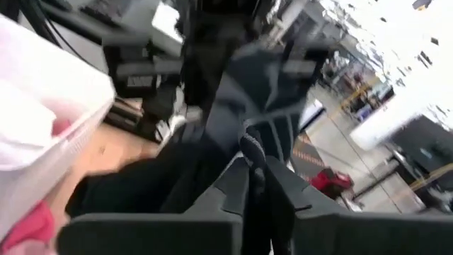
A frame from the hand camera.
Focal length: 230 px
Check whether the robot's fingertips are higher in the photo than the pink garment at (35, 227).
Yes.

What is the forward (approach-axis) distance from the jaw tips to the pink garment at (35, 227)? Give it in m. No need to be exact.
0.19 m more.

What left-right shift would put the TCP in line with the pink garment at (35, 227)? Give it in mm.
324 mm left or so.

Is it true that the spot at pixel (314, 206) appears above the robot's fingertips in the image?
No.

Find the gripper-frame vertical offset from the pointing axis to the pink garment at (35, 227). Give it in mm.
It's 222 mm down.

